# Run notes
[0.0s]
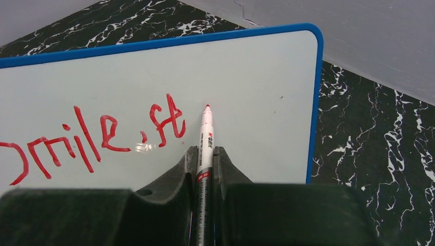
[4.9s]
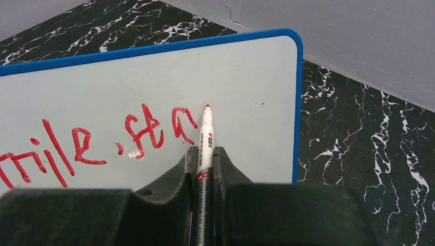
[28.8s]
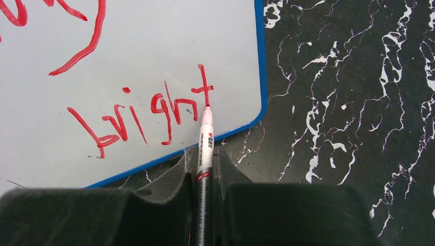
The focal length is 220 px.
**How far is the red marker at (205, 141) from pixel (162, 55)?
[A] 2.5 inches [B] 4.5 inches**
[A] 2.5 inches

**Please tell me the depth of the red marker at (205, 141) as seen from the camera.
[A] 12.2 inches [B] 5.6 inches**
[B] 5.6 inches

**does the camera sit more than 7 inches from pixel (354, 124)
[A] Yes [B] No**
[A] Yes

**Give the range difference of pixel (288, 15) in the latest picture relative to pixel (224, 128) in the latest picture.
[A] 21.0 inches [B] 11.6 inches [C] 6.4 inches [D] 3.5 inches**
[D] 3.5 inches

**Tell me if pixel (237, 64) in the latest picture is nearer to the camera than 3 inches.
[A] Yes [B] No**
[B] No

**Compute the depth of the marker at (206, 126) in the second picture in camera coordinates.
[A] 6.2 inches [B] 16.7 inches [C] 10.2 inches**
[A] 6.2 inches

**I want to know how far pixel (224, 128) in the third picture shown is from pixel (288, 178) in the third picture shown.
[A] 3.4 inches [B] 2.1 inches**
[A] 3.4 inches

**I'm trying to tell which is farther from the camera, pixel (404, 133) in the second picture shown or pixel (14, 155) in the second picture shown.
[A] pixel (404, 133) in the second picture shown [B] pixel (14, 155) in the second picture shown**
[A] pixel (404, 133) in the second picture shown

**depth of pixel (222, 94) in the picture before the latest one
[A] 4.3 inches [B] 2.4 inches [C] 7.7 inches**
[C] 7.7 inches

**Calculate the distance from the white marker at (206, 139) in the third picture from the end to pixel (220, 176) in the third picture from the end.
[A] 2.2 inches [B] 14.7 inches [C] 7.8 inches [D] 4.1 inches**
[A] 2.2 inches

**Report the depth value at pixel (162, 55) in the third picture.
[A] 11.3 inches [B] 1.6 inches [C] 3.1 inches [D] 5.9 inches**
[D] 5.9 inches

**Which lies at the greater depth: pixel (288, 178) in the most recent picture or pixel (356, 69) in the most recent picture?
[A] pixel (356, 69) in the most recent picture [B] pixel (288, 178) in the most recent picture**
[A] pixel (356, 69) in the most recent picture

